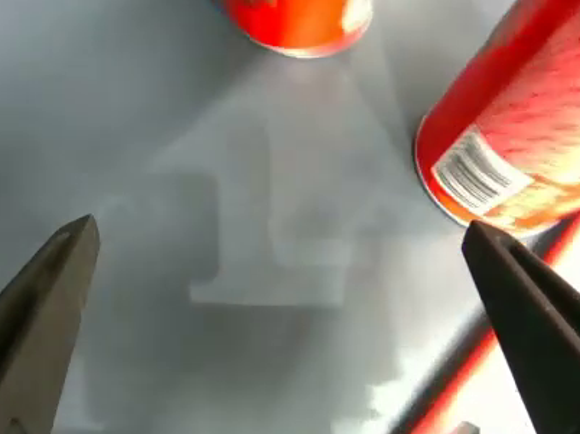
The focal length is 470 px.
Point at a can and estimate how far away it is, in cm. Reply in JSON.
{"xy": [305, 22], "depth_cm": 18.8}
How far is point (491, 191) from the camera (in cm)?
16.5
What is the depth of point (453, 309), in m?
0.18
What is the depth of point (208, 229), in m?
0.19
